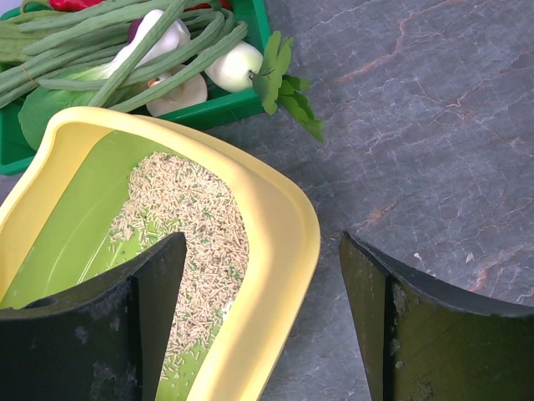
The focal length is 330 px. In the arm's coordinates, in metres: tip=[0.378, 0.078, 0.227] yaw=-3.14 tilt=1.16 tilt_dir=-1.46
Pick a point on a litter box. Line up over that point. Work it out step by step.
Litter box: at (58, 212)
Spot straight below the gripper: (297, 261)
Error right in the image ≈ -0.254 m
Error up in the image ≈ 0.058 m
Image right, in the arm's axes = (cos(yaw), sin(yaw)) = (cos(-3.14), sin(-3.14)) = (-1.000, -0.002)
Image up, in the arm's axes = (-sin(yaw), cos(yaw)) = (0.002, -1.000)
Move = error right × image right + error up × image up = -0.254 × (-1.000, -0.002) + 0.058 × (0.002, -1.000) = (0.254, -0.057) m
Goal = tip + move = (0.378, 0.078) + (0.254, -0.057) = (0.632, 0.021) m
Distance to move = √(0.254² + (-0.057)²) = 0.260 m
Lined up before the move (within 0.02 m)? 0.260 ≥ 0.02, so no
